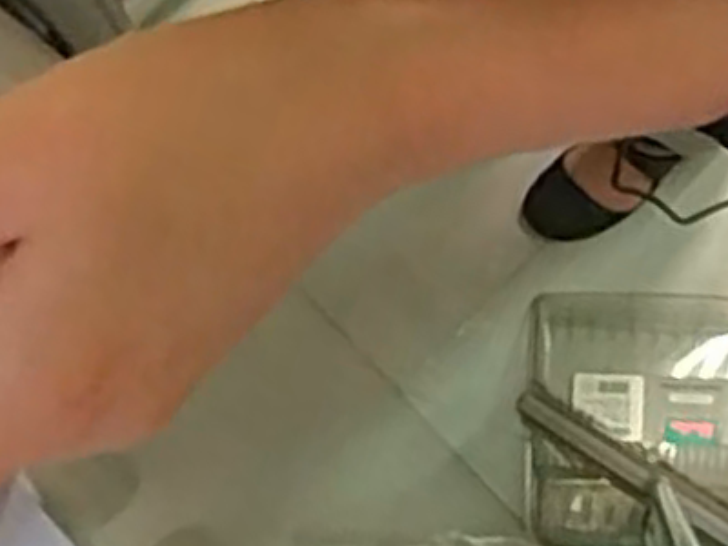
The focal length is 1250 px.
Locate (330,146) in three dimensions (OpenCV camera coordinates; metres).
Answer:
(-0.006, -0.023, 0.229)

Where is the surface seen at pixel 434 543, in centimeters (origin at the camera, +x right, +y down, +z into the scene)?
(7.1, 26.2, 125.2)

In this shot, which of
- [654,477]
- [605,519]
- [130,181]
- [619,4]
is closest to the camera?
[130,181]

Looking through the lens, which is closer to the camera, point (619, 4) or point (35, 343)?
point (35, 343)

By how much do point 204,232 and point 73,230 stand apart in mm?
21

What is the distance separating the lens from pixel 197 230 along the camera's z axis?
21.9cm

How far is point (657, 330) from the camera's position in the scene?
4.131 ft

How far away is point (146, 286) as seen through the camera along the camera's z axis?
0.22 m

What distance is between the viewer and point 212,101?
0.22 metres

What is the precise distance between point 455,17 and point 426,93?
0.02 m

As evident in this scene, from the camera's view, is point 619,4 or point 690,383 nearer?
point 619,4

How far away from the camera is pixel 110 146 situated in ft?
0.72

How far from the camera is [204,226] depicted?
8.65 inches

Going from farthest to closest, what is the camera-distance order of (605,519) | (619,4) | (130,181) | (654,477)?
1. (605,519)
2. (654,477)
3. (619,4)
4. (130,181)

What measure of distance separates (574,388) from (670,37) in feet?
3.40

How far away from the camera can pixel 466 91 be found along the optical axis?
0.766 feet

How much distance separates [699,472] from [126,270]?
3.548 feet

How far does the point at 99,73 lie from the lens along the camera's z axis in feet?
0.73

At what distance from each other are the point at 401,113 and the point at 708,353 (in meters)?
1.08

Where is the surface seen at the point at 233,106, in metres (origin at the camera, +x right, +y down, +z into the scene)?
(-0.022, -0.029, 0.221)

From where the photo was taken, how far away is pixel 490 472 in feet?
4.13

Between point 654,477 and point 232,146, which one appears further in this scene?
point 654,477

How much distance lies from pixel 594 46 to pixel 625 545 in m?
1.03
